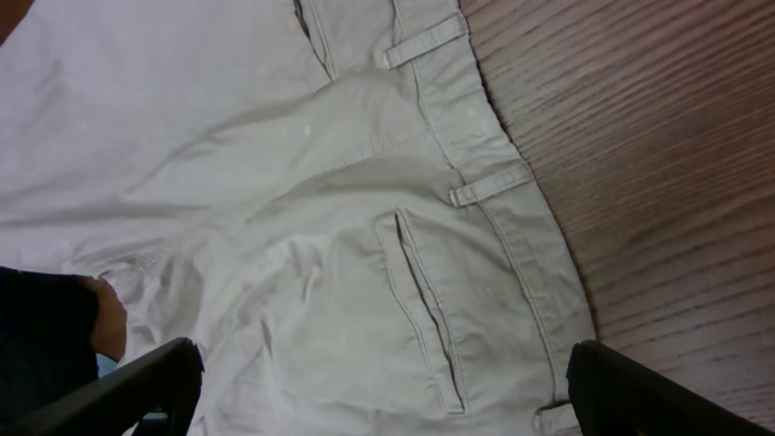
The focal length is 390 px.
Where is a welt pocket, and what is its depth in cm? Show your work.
Position in the image: (418, 302)
Edges: (383, 217), (463, 412)
Apparent size = sqrt((463 - 383)^2 + (412 - 217)^2) = 211 px
Physical size ≈ 14.9 cm
Depth = focal length * physical size / apparent size = 390 * 14.9 / 211 = 27.5 cm
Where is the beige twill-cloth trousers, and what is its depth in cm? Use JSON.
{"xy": [264, 167], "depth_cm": 32.3}
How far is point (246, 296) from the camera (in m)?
0.35
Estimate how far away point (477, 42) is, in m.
0.25
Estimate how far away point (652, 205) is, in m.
0.22
